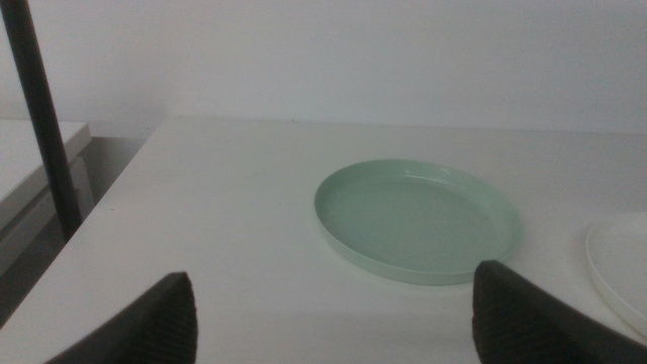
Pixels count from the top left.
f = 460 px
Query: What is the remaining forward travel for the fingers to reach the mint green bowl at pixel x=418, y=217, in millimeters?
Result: 289
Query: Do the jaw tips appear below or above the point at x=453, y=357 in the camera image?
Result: above
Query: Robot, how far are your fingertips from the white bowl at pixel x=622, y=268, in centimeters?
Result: 35.5
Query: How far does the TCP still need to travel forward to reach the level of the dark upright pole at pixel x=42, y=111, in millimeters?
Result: 265
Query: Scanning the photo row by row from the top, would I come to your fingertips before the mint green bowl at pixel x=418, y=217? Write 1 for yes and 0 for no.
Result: 0
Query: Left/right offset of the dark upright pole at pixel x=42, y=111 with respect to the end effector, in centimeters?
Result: 22.9 to the left
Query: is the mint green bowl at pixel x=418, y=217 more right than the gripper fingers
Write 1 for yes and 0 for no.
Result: 1
